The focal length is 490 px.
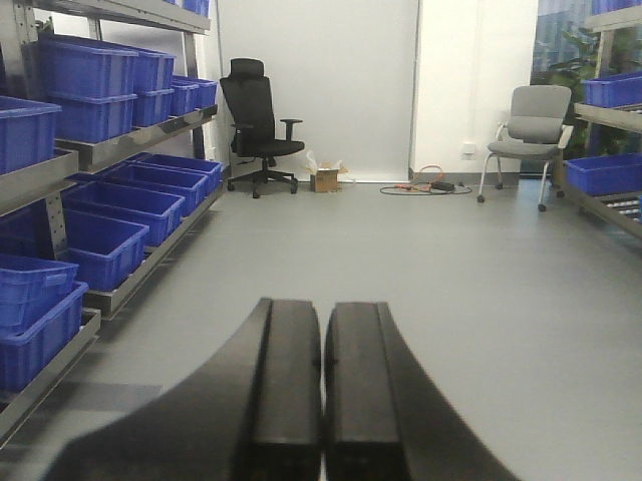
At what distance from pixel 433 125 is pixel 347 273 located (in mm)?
2275

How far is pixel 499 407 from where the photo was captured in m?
1.471

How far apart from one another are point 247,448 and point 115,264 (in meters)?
1.958

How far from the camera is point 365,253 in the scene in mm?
2744

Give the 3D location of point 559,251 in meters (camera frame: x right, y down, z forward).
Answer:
(1.336, 0.183, 2.646)

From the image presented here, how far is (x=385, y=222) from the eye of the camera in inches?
128.62

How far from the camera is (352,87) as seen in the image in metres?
4.313

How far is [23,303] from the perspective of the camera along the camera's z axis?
1.262 meters

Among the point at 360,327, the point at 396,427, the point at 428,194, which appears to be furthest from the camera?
the point at 428,194

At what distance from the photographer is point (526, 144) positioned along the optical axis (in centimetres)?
384.8

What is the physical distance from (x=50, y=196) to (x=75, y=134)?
0.227 metres

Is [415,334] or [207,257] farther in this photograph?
[207,257]

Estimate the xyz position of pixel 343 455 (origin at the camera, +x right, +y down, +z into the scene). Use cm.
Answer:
(0.5, 3.6, 7.4)

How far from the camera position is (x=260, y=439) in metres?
0.076

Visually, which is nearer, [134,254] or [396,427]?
[396,427]

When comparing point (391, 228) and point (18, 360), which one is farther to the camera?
point (391, 228)

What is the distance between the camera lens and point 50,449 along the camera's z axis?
1.356 metres

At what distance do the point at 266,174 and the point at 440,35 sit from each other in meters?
1.857

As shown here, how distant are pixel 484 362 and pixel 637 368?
491mm

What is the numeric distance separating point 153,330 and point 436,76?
3.220 meters

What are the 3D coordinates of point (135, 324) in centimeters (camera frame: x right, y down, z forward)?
(-71.5, 44.6, 205.3)

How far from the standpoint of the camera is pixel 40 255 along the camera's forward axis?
1692 mm

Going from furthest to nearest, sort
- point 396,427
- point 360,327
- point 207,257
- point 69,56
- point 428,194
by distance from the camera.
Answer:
point 428,194 → point 207,257 → point 69,56 → point 360,327 → point 396,427
